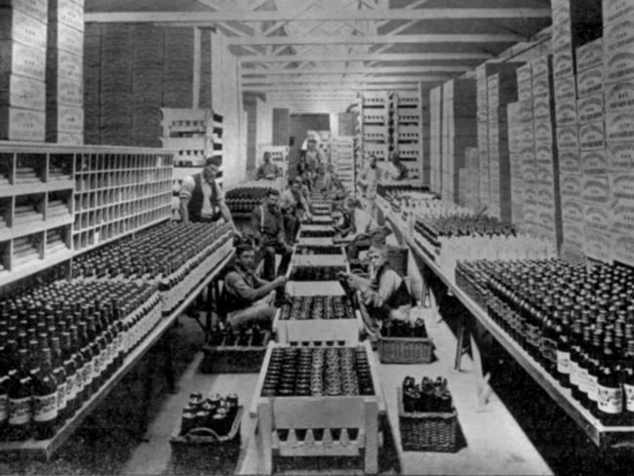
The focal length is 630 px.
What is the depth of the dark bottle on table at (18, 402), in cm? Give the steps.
Endpoints: (20, 352), (20, 440)
Physical size ≈ 38.4 cm
Size in pixels = 440 − 352 = 88 px
Distance = focal length × physical size ÷ size in pixels = 630 × 38.4 ÷ 88 = 274.9 cm
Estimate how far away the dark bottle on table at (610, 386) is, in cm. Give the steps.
Endpoints: (610, 347), (610, 423)
Physical size ≈ 33.4 cm
Size in pixels = 423 − 347 = 76 px
Distance = focal length × physical size ÷ size in pixels = 630 × 33.4 ÷ 76 = 276.9 cm
